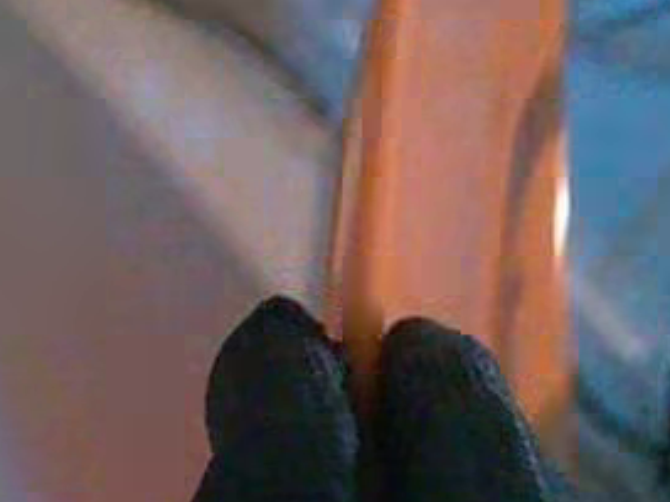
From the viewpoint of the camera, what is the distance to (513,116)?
0.197m

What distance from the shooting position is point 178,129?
1.063 ft

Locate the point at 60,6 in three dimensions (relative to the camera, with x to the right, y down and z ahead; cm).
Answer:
(-8.5, -7.5, 30.8)

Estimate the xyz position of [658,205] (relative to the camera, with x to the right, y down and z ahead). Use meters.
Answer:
(0.151, -0.020, 0.478)

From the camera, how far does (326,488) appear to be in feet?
0.223

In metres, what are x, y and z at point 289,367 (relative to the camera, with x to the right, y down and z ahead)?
(-0.004, 0.010, 0.081)

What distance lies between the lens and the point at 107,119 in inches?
11.46

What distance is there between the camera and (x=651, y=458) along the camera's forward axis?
53.0 cm

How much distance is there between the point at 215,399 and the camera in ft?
0.274

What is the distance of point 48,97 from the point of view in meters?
0.272

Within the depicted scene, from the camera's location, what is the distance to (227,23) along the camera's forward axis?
40.5cm

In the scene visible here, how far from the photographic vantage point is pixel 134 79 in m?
0.319
